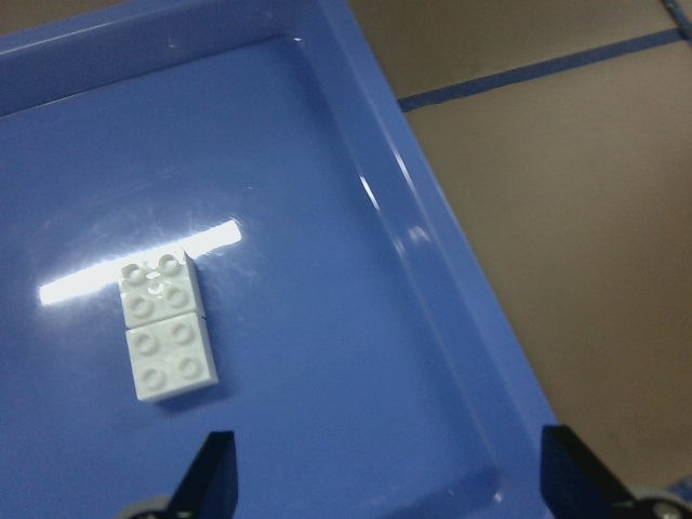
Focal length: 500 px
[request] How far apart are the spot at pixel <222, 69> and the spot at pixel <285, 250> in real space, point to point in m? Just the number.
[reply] 0.120
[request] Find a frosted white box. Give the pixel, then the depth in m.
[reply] Not in this picture
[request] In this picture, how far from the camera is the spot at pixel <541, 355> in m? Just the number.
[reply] 0.253
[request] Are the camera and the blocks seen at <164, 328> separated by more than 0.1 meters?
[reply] Yep
